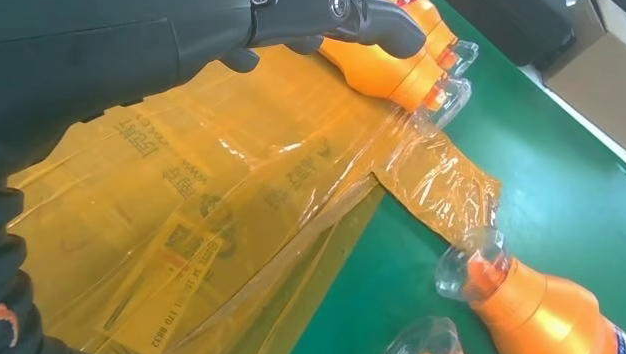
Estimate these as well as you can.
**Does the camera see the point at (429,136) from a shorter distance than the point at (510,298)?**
nope

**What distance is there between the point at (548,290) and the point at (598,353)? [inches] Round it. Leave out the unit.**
2

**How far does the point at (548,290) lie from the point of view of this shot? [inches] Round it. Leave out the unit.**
12

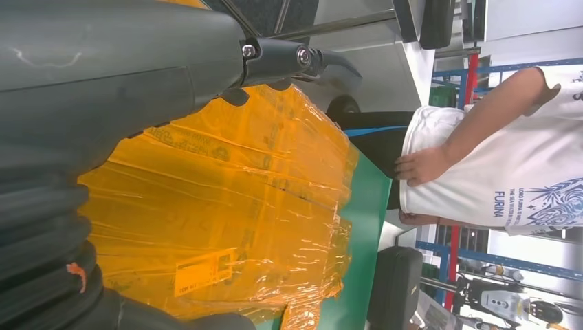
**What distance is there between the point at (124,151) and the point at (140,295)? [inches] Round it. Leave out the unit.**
5

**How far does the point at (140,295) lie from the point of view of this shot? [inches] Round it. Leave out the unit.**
10

